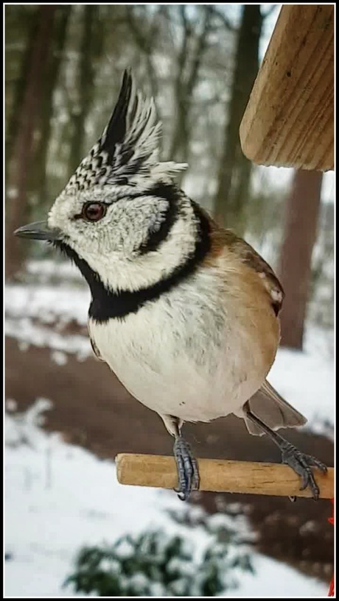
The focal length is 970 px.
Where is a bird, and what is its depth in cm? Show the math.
Position in the image: (170, 290)
Endpoints: (96, 143), (315, 496)
Size in the image = sqrt((315 - 96)**2 + (496 - 143)**2) = 415 px
True size ~ 8.5 cm
Depth = focal length * true size / size in the image = 970 * 8.5 / 415 = 19.9 cm
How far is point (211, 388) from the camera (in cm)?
19.9
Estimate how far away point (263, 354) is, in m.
0.20
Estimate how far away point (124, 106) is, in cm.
19.8
